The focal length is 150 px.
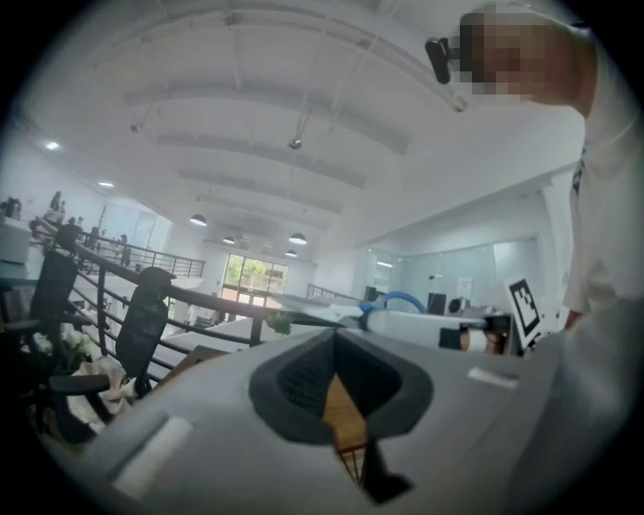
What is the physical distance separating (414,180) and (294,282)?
632.4 cm

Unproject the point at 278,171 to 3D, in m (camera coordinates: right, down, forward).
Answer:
(-1.351, -2.192, 3.627)

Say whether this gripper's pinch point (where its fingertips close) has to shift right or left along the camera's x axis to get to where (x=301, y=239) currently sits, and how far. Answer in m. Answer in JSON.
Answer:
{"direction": "left", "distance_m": 0.826}

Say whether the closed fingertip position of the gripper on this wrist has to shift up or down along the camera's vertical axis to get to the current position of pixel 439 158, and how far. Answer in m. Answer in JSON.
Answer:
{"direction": "up", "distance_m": 1.341}

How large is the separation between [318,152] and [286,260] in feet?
16.53

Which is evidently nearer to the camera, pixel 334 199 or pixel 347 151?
pixel 347 151

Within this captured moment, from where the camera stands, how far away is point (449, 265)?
3.03 metres

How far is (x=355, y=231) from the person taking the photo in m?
3.69

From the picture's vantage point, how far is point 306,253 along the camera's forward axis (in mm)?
7077

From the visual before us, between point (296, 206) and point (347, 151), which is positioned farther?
point (296, 206)

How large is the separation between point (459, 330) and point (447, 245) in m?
4.08

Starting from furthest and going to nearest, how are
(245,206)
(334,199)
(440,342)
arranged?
(245,206) > (334,199) > (440,342)

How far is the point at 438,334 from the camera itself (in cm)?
9.7

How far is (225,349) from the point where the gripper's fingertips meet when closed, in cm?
259.4

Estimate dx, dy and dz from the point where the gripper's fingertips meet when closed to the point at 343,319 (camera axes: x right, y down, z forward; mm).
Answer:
(6, 10, 29)

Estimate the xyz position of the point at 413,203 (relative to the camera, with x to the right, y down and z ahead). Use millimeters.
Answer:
(1208, -725, 1968)

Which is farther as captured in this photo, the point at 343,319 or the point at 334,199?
the point at 334,199

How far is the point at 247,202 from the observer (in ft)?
17.00

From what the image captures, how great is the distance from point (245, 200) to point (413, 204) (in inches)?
214.33

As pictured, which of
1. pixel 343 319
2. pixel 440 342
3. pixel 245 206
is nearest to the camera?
pixel 440 342

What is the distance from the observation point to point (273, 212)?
5.60m

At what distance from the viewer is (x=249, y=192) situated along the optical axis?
4472mm

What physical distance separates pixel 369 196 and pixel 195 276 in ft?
26.59

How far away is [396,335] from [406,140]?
318.5cm

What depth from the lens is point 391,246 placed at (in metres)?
4.34

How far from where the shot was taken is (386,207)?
2616mm

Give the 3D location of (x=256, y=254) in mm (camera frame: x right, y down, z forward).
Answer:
(-3400, 51, 6655)
